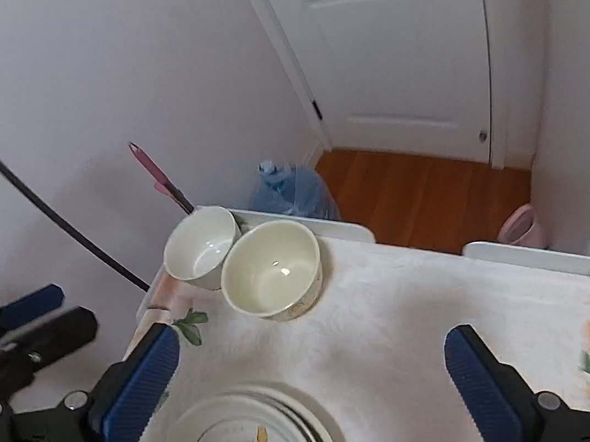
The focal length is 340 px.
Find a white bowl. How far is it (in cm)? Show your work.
Pixel: (273, 276)
Opposite edges: (264, 318), (281, 219)
Apparent span = √((281 − 264)² + (318 − 219)²) = 100 px
Actual span ≈ 11.5 cm
Distance from the camera = focal length × actual span / apparent span = 340 × 11.5 / 100 = 39.1 cm
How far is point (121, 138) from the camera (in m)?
0.77
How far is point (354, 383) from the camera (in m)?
0.30
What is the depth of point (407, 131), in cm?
130.2
